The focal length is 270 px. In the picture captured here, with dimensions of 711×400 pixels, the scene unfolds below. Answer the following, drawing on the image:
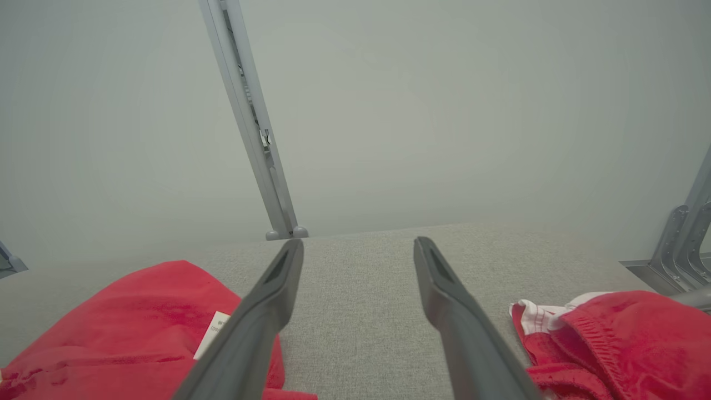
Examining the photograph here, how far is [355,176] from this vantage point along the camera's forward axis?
0.672 meters

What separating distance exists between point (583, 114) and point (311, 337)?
69.0 centimetres

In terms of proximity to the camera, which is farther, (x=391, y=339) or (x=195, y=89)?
(x=195, y=89)

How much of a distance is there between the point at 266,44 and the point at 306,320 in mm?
556

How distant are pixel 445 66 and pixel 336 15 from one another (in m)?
0.234

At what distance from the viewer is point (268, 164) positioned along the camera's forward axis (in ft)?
2.230

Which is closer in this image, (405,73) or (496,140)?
(405,73)

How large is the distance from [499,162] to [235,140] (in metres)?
0.616

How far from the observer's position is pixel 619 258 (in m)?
0.700

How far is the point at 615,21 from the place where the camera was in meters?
0.476

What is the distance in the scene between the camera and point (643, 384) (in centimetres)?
15.1

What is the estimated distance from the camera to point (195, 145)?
65.7cm

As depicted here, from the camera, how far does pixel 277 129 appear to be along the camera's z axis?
0.633m

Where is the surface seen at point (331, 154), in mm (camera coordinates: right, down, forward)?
(-56, -162, 651)

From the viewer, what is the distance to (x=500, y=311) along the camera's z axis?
25.8 cm

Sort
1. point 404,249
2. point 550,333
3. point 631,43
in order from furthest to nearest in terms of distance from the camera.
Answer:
point 631,43, point 404,249, point 550,333

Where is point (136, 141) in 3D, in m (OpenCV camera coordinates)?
(-0.538, -0.201, 0.661)

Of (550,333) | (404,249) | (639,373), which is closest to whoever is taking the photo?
(639,373)

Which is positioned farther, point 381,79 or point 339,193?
point 339,193

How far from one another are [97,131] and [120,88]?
142 mm

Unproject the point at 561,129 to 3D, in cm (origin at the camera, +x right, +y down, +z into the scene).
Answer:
(44.7, -20.1, 57.7)

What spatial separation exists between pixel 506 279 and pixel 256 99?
596 millimetres

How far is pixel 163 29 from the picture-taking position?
543 mm
